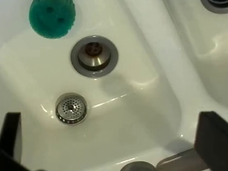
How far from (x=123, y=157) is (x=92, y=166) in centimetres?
7.0

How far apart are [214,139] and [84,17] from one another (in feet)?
2.006

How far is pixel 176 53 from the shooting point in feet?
1.990

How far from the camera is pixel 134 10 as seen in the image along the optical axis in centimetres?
55.8

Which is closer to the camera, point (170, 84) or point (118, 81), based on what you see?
point (170, 84)

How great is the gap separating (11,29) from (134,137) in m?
0.367

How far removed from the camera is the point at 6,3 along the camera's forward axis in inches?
26.89

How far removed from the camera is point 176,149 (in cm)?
69.1

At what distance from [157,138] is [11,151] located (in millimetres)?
606

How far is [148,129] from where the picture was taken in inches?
29.03

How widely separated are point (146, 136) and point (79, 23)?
0.288m

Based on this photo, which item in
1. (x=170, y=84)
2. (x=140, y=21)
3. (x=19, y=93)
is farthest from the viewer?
(x=19, y=93)

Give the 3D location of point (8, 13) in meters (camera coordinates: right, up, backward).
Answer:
(-0.233, 0.161, -0.697)

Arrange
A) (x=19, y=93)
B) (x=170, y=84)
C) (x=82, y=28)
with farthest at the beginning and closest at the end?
(x=19, y=93)
(x=82, y=28)
(x=170, y=84)

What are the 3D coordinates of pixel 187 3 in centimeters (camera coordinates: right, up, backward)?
(15.1, 17.5, -73.7)

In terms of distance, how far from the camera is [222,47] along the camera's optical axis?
0.788 meters

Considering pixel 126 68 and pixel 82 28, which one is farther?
pixel 126 68

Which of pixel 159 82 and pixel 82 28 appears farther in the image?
pixel 159 82

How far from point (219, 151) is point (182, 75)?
0.490 meters

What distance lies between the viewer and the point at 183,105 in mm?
663

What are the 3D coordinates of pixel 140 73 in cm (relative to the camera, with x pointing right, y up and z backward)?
(6.2, 2.9, -81.6)

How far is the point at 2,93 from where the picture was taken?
741 mm

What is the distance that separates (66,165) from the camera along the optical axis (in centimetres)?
73.9
